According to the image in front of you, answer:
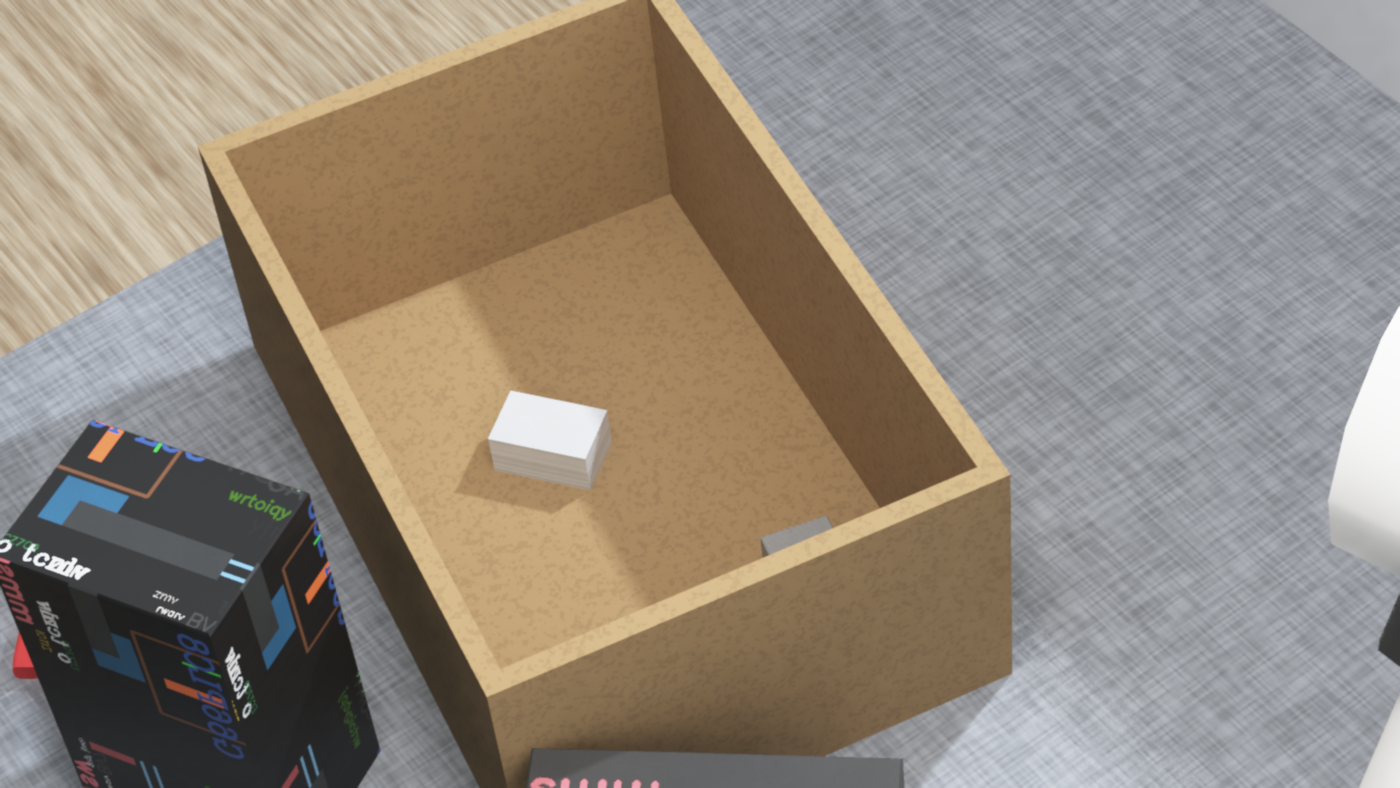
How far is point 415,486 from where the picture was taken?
1.282m

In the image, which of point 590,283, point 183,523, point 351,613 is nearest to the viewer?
point 183,523

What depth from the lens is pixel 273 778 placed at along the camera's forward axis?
44.18 inches

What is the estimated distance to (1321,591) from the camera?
1216 mm

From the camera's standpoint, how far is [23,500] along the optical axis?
1.298 meters

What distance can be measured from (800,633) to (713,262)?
26.8cm

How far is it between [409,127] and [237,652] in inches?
11.53

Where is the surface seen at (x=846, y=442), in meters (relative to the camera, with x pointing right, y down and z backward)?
(0.058, 0.019, -1.265)

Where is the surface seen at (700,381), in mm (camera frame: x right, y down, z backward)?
(0, -5, -1306)

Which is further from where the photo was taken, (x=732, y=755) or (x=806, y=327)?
(x=806, y=327)

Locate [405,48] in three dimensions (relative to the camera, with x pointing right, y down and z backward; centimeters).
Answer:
(-22.2, -26.1, -239.5)

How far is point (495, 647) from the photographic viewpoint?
1226 millimetres

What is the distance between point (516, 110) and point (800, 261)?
0.152 metres

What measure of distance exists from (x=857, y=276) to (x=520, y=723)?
21.8cm

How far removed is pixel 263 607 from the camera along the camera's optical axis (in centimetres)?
107.6

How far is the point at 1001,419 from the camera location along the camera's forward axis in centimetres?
128.4

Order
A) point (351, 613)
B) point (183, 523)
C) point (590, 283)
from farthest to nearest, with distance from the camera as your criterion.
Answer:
1. point (590, 283)
2. point (351, 613)
3. point (183, 523)

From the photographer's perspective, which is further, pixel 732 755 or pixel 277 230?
pixel 277 230

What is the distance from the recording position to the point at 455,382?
131.7 cm

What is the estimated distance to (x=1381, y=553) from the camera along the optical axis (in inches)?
32.04

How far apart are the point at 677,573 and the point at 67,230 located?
1162 millimetres

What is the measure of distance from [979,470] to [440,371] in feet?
0.967
